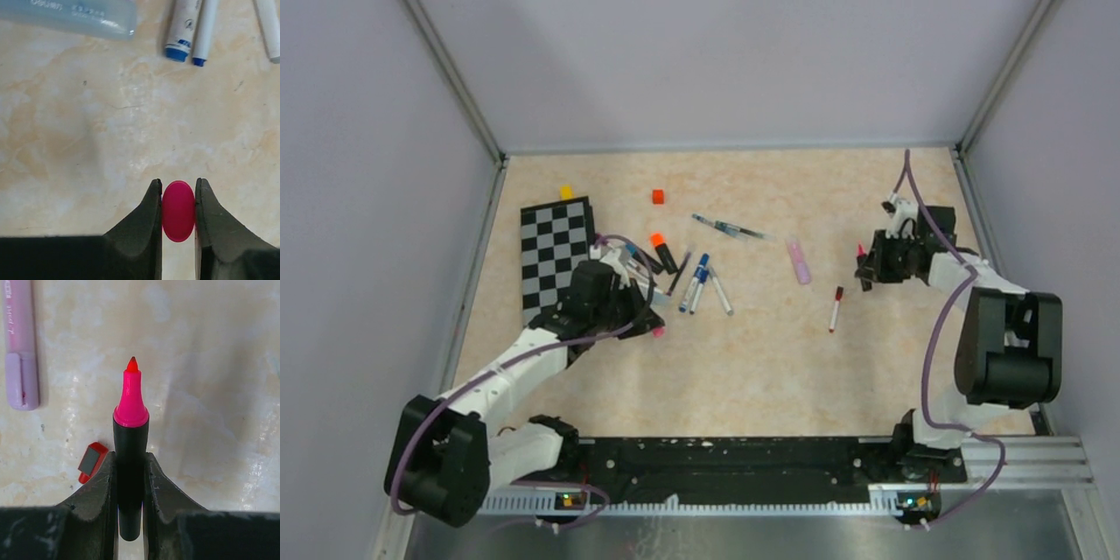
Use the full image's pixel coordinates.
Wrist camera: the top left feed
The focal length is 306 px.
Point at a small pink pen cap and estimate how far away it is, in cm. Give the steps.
Location: (178, 213)
Edges: (178, 181), (178, 242)
Span in pixels = 242 - 181 = 61 px
Actual span ≈ 2.6 cm
Depth = focal length × actual span / span in pixels = 306 × 2.6 / 61 = 13.0 cm
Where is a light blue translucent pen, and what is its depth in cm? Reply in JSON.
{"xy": [19, 6], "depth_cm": 14.0}
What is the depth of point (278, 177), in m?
0.293
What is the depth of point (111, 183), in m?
0.203
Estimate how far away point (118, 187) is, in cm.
20.6
